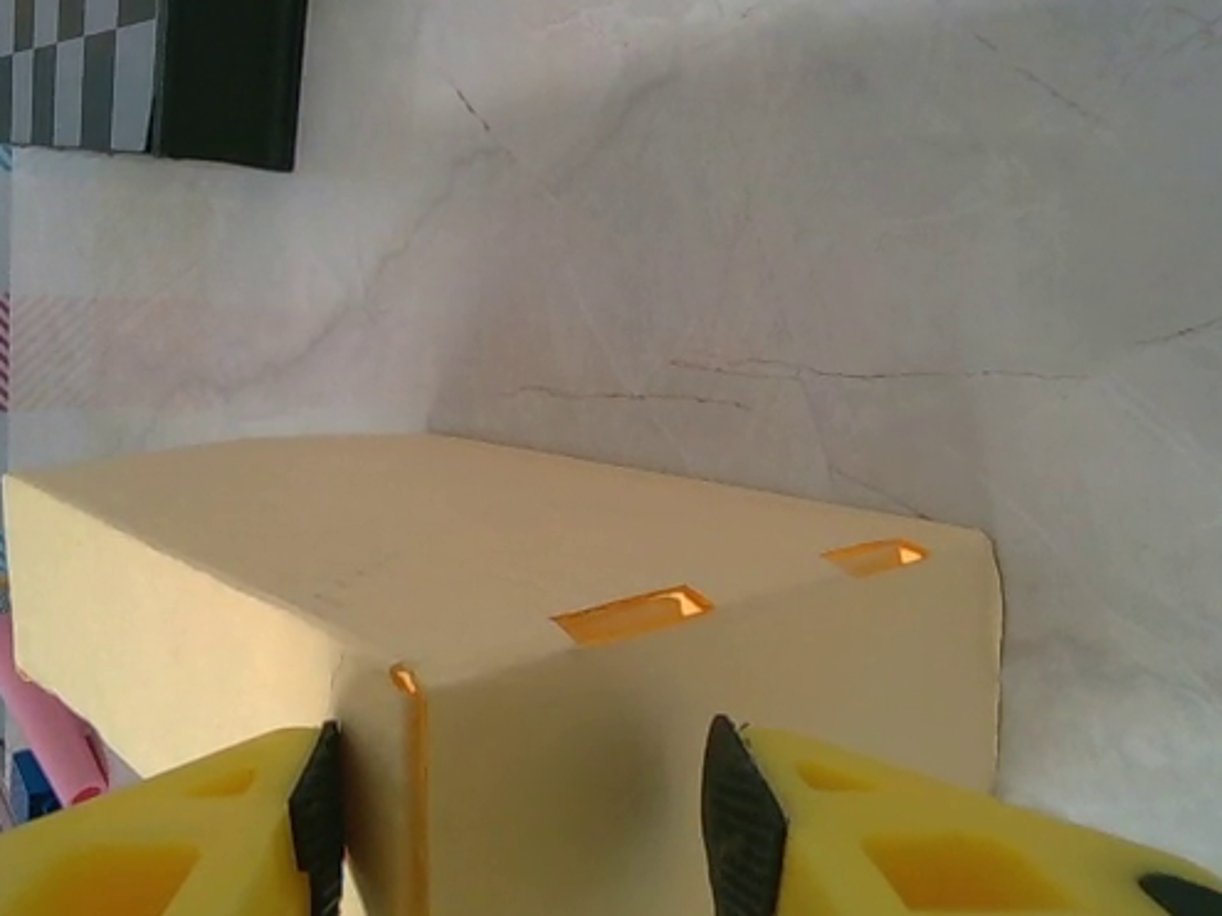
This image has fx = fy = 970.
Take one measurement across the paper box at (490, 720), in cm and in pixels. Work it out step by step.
Actual span ≈ 13.9 cm
Endpoints: (90, 720), (996, 720)
Span in the image = 996 - 90 = 906 px
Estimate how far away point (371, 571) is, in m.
0.12
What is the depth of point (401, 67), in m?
0.26
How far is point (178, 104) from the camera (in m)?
0.29
